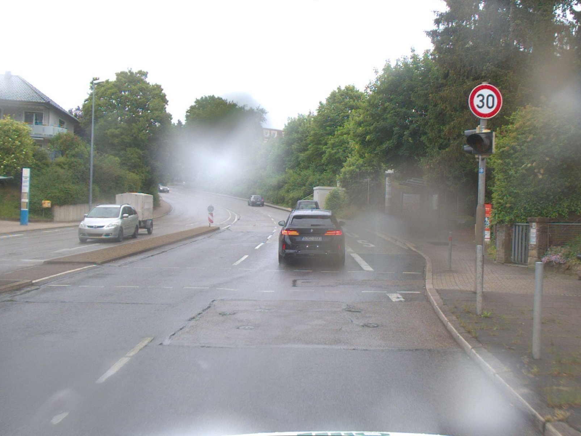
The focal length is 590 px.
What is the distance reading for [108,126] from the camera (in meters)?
57.9

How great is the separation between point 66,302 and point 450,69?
25.4ft

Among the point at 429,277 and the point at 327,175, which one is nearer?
the point at 429,277

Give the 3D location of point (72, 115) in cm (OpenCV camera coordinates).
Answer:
(-2581, -1160, 7056)

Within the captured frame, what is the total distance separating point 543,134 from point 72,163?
125 ft

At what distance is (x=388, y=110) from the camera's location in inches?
1497

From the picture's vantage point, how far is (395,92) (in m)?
39.9

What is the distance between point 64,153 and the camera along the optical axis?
49370mm

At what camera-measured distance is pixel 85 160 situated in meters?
47.5

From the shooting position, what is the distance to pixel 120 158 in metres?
58.2

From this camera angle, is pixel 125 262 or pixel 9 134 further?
pixel 9 134

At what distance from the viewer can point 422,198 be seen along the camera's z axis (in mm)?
39715

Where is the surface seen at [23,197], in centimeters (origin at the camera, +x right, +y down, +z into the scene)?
(-1666, -120, 3733)

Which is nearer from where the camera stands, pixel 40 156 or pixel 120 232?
pixel 120 232

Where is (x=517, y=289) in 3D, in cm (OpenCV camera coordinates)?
(450, 135, 1149)

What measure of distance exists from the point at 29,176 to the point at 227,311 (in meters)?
32.1

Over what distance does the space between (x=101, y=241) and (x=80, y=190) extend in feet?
67.0

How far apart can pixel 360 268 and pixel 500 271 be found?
357 cm

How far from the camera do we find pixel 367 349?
6.81m

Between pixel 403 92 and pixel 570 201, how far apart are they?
23.5 m

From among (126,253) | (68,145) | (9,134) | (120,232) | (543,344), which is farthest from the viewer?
(68,145)

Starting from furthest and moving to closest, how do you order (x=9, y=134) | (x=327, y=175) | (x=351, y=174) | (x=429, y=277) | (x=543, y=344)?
(x=327, y=175) → (x=351, y=174) → (x=9, y=134) → (x=429, y=277) → (x=543, y=344)

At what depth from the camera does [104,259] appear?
17219mm
